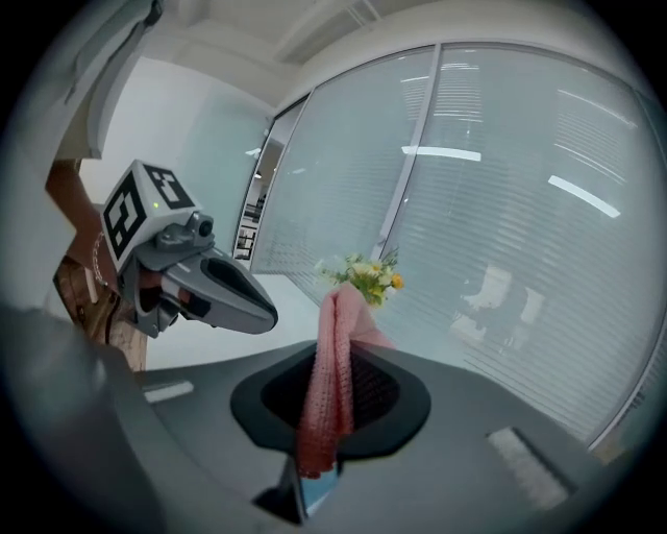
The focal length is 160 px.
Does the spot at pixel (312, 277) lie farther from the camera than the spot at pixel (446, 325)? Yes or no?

Yes.

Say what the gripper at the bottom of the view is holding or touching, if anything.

It is holding a pink textured cloth.

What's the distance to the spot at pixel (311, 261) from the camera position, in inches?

The spot at pixel (311, 261) is at a depth of 31.1 in.

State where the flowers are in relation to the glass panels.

The flowers are in front of the glass panels.

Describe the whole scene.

A wide-angle view shows an indoor room with a white surface beside large glass panels with blinds behind them. A pink textured cloth is in front of the camera, with yellow and white flowers beyond it. On the left, a person's arm is beside a grey gripper device with black-and-white square markers.

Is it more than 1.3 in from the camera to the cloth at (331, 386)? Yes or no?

Yes.

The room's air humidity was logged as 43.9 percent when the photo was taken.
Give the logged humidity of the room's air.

43.9 percent

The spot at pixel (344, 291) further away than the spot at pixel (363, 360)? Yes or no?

Yes.

